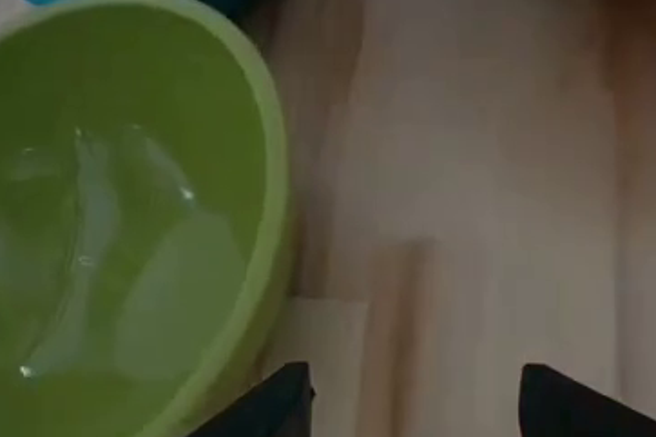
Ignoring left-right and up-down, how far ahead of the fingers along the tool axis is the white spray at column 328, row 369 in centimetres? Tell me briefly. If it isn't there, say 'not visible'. not visible
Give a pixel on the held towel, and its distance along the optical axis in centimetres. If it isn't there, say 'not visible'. not visible
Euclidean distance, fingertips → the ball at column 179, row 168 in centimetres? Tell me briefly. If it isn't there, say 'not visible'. not visible
